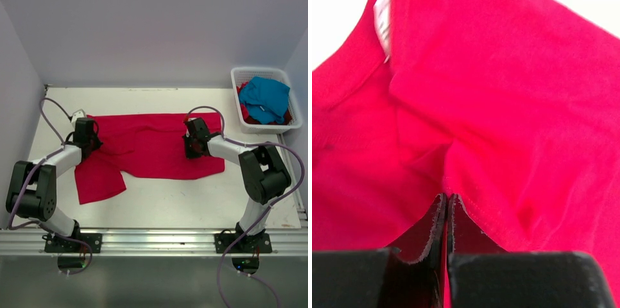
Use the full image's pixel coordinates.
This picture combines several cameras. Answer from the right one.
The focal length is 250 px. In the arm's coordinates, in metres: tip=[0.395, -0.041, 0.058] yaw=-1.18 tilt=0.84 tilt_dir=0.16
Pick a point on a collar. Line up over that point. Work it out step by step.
Collar: at (332, 71)
Where the gripper would land: (438, 187)
Gap right in the picture ≈ -0.072 m
Gap up in the picture ≈ 0.082 m
Picture right, in the arm's axes = (cos(yaw), sin(yaw)) = (cos(-1.18), sin(-1.18)) = (0.381, -0.925)
Picture up, in the arm's axes = (-sin(yaw), cos(yaw)) = (0.925, 0.381)
Move = gap right * picture right + gap up * picture up = -0.072 * (0.381, -0.925) + 0.082 * (0.925, 0.381) = (0.048, 0.098) m
Goal = tip + move = (0.395, -0.041) + (0.048, 0.098) = (0.443, 0.057) m
Length of the move = sqrt(0.048^2 + 0.098^2) = 0.109 m
Lined up before moving (within 0.02 m)? 0.109 >= 0.02, so no
